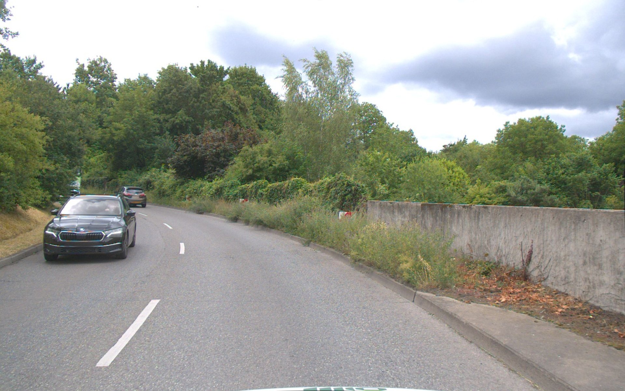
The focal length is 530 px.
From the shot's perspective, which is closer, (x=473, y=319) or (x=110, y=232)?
(x=473, y=319)

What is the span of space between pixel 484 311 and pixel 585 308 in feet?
3.66

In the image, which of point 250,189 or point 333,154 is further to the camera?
point 333,154

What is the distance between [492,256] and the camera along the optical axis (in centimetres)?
894

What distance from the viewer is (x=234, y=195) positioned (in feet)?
107

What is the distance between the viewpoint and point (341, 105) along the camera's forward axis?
118 feet

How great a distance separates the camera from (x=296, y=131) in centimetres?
3744

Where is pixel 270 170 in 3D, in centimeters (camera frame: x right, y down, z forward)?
(-311, -137, 3443)

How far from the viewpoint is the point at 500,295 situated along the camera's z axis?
22.8 ft

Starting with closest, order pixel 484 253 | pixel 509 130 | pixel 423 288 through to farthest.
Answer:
pixel 423 288
pixel 484 253
pixel 509 130

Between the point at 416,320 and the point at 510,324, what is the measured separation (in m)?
1.23

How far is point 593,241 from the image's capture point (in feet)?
21.1

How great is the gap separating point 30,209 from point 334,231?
13.0m

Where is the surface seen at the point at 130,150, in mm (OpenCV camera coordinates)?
(-18405, -3899, 51783)

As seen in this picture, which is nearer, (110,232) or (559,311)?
(559,311)

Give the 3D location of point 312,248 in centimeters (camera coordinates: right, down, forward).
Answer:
(-16, 154, 1512)

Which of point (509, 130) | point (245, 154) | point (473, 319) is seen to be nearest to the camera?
point (473, 319)

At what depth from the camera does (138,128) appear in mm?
51497

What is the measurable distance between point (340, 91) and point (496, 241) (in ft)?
95.4

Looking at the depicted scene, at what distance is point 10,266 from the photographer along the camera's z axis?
11.5 meters

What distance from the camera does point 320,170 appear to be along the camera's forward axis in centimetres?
3602

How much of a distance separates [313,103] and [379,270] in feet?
91.2

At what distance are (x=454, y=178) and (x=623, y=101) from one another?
1331 inches
